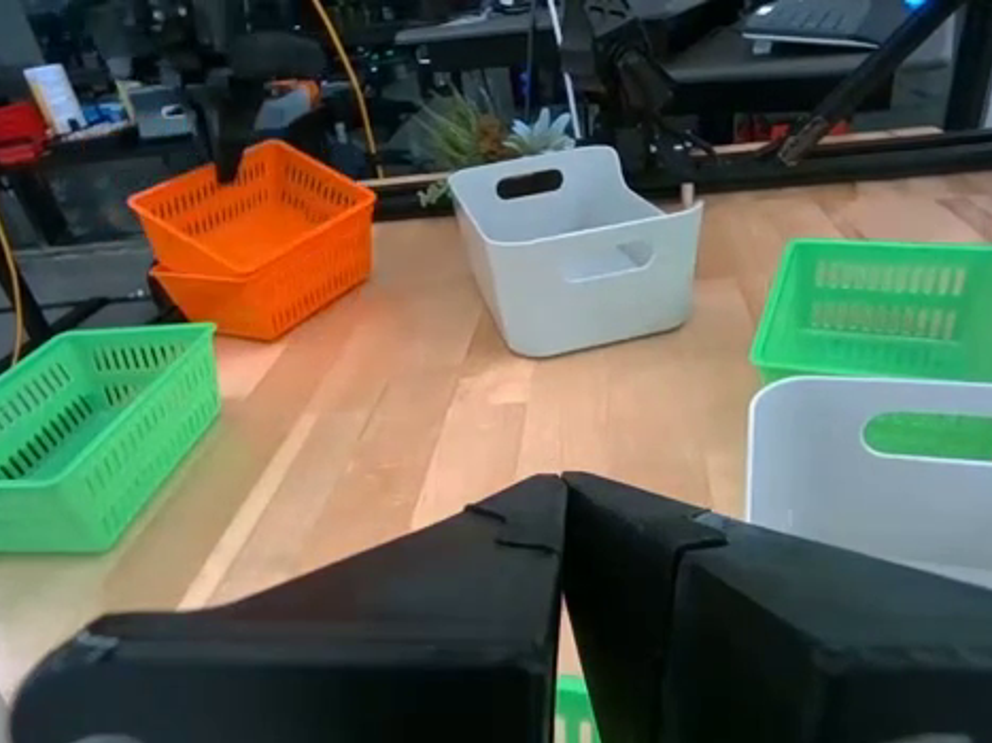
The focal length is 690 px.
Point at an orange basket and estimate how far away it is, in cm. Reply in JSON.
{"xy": [283, 219], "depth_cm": 62.0}
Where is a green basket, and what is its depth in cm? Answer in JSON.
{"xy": [60, 432], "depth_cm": 42.9}
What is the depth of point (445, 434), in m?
0.400
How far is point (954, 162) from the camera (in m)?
0.672
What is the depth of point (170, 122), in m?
2.073
